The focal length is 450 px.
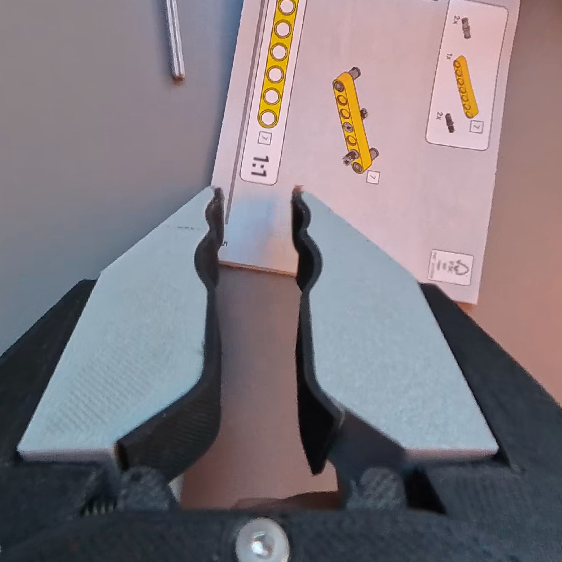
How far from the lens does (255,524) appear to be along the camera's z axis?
55 mm

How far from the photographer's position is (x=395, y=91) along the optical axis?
0.538 ft

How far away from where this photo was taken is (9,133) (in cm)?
15.3

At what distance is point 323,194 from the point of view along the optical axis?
0.163m

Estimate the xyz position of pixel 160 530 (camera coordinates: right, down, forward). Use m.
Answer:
(-0.014, 0.027, 0.054)

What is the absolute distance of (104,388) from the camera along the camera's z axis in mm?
73

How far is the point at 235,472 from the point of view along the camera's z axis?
165mm

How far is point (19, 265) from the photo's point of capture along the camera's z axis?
15.5cm

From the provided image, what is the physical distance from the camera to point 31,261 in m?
0.156

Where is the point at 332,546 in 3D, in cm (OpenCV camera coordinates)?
(0.5, 2.8, 5.4)

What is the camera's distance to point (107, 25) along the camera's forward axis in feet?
0.507
